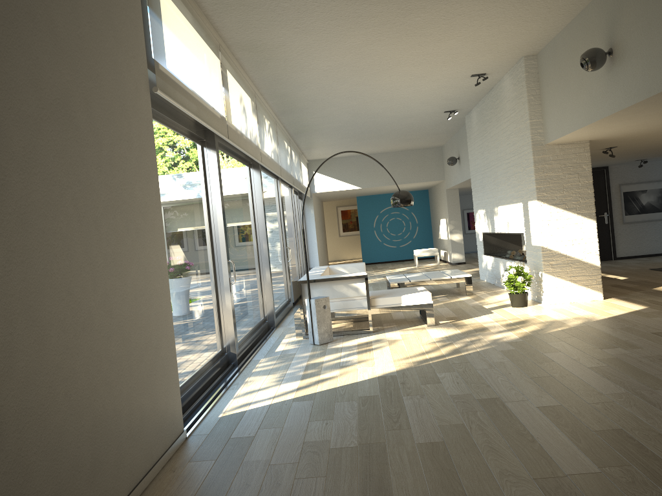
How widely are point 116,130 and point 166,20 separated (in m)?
1.28

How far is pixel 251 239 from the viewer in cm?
686

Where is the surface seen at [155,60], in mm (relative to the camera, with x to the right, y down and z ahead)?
(-1057, -1087, 3453)

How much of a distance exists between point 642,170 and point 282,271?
26.3 ft

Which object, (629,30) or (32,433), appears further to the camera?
(629,30)

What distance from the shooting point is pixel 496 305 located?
24.1ft

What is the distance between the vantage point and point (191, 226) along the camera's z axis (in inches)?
187

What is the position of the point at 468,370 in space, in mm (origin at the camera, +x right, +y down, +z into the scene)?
(1039, 983, 4336)

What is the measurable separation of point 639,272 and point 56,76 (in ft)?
30.9

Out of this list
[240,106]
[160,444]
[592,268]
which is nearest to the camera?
[160,444]

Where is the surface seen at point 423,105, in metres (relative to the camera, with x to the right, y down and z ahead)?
(1.50, -2.20, 9.32)

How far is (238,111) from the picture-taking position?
6.00 metres

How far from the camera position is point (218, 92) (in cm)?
512

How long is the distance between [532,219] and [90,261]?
6.00 meters

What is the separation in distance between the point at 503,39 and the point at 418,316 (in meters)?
3.35

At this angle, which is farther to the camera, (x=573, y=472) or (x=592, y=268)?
(x=592, y=268)

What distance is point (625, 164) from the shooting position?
11794 mm

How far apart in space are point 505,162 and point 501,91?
1.00 meters

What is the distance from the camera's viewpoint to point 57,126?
2.25 metres

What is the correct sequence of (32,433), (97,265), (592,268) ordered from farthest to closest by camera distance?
(592,268) > (97,265) > (32,433)

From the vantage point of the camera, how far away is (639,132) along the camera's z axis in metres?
6.69

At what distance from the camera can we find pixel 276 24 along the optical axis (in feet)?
16.9

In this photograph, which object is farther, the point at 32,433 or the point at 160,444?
the point at 160,444
